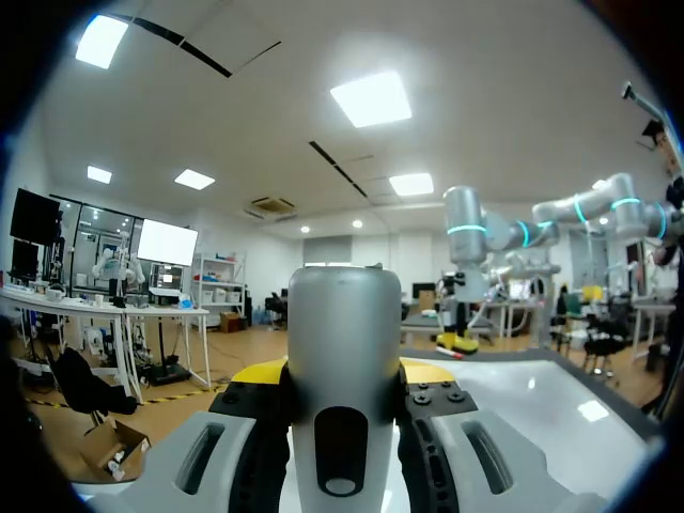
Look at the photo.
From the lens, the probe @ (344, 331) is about eight centimetres away.
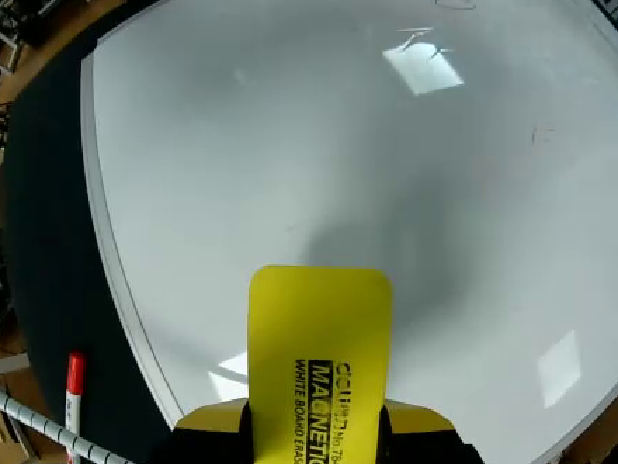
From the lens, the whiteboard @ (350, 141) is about nineteen centimetres away.
